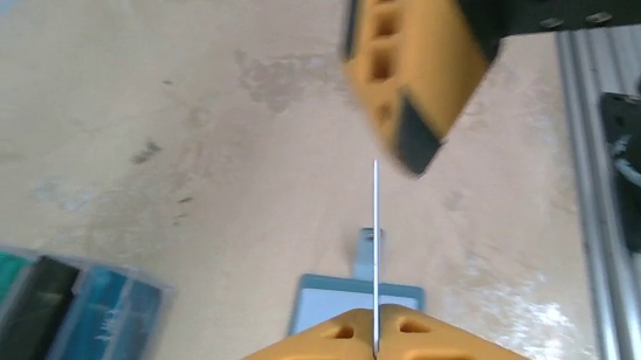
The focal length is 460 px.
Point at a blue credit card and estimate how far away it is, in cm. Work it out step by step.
Location: (74, 358)
Opposite edges: (60, 329), (106, 351)
Apparent size = sqrt((106 - 60)^2 + (351 - 329)^2) = 51 px
True size ≈ 3.3 cm
Distance from the camera = focal length * true size / apparent size = 460 * 3.3 / 51 = 29.8 cm
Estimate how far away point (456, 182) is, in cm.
45.6
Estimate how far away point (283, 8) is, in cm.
60.7
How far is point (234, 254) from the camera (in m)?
0.400
